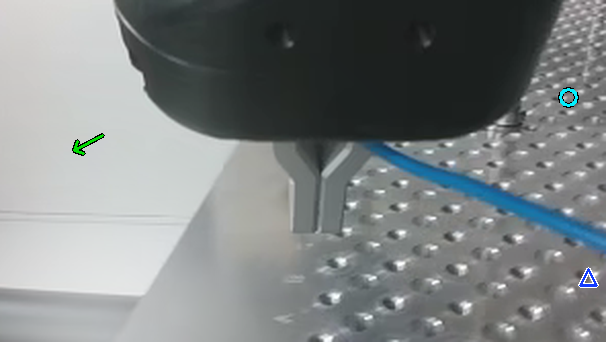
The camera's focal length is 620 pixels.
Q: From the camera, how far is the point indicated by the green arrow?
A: About 147.3 cm.
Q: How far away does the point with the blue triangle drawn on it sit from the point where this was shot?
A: I'd estimate 20.5 cm.
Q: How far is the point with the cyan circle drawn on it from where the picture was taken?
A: The camera is 34.3 cm from the point with the cyan circle drawn on it.
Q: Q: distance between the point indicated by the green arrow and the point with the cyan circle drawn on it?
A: 132.4 cm or so.
